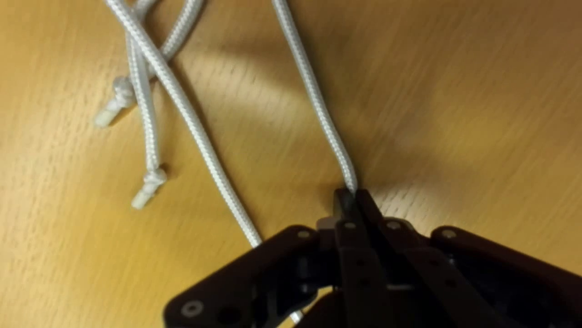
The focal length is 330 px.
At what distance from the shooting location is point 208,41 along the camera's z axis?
15.6 cm

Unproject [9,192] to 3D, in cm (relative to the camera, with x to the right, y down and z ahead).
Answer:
(-15.8, 1.5, 18.6)

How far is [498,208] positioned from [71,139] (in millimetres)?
224

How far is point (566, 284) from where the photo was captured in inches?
3.71

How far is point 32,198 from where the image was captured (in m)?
0.186

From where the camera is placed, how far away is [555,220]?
17.1 cm

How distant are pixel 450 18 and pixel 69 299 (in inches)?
10.23

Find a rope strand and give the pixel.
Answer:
(315, 91)

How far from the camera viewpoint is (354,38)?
152mm

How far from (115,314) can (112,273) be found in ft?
0.096

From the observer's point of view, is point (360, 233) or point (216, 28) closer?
point (360, 233)

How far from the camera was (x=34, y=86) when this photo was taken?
168mm

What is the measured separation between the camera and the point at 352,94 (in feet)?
0.522

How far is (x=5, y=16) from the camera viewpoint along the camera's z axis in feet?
0.521

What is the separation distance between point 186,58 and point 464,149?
141 mm

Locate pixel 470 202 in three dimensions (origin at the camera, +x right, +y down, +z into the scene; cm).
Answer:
(9.1, 1.8, 17.1)

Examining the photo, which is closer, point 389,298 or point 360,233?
point 389,298

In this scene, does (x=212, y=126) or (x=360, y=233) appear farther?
(x=212, y=126)
